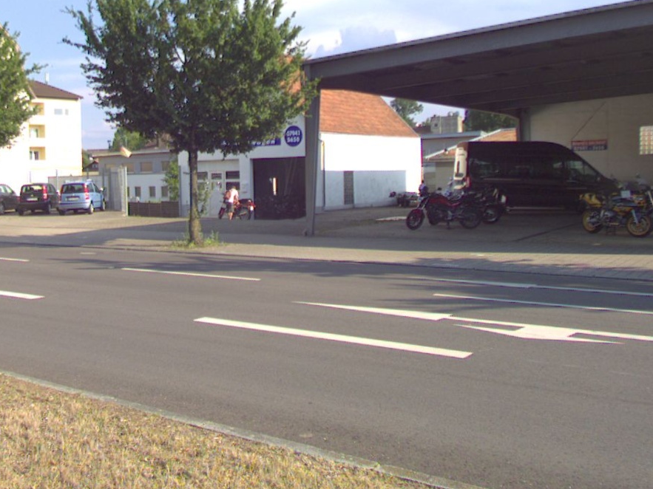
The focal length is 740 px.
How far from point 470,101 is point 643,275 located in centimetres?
1866

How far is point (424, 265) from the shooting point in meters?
14.7

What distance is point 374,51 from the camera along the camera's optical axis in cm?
1955

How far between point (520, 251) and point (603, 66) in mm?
10760

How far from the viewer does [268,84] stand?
59.1ft

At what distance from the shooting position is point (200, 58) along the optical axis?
703 inches

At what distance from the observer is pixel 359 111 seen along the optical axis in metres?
38.7

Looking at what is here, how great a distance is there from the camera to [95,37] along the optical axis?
18.3 m

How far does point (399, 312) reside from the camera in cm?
921

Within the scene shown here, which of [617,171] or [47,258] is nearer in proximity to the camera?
[47,258]

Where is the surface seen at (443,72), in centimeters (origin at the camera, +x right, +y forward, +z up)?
(342, 2314, 504)

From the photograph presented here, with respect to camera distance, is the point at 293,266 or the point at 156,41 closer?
the point at 293,266

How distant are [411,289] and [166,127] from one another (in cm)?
961

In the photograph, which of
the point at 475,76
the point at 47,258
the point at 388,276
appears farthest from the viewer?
the point at 475,76

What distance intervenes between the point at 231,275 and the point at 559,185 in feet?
61.6

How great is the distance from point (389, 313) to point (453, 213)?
13.5 metres

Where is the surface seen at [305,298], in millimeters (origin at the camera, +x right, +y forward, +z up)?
(-312, 10369, -724)

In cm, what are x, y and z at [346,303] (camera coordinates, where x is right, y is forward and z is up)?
(22, 993, -75)

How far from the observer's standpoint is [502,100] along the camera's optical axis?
30.4 metres

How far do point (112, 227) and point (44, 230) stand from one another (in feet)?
8.63

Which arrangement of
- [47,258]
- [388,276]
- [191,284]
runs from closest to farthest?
[191,284]
[388,276]
[47,258]

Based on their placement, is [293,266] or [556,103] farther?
[556,103]

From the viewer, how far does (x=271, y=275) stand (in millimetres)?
13207
